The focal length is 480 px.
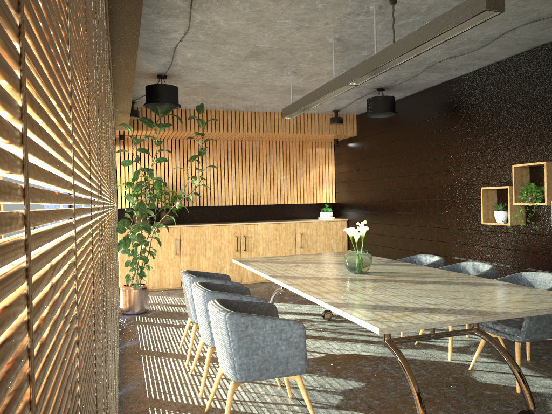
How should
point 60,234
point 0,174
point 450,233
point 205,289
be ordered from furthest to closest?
point 450,233 → point 205,289 → point 60,234 → point 0,174

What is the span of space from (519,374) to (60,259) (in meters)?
3.86

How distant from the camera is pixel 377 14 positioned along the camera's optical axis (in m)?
4.66

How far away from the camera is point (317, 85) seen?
7491 mm

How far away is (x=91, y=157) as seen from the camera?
1030 mm

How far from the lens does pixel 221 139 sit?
10317 millimetres

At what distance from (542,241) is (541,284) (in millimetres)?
1350

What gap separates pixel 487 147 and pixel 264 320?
184 inches

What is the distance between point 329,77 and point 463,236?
307cm

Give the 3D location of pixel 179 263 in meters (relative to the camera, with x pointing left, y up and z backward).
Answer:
(1.93, -1.13, -9.54)

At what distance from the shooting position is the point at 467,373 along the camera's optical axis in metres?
4.59

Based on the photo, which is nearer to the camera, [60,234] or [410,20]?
[60,234]

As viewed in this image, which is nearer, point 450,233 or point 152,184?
point 450,233

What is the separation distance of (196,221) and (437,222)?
5.15m

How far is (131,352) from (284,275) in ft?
6.81

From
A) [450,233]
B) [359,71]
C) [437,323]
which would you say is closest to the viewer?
[437,323]

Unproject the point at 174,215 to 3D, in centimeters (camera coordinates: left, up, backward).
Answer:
(205, -17, -968)

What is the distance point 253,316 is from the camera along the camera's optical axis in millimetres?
3383

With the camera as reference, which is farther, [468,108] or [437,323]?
[468,108]

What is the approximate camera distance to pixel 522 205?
19.6ft

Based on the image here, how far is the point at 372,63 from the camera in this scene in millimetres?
4398

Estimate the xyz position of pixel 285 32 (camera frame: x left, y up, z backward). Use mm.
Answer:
(-106, 1857, -5076)

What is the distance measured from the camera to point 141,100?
823cm
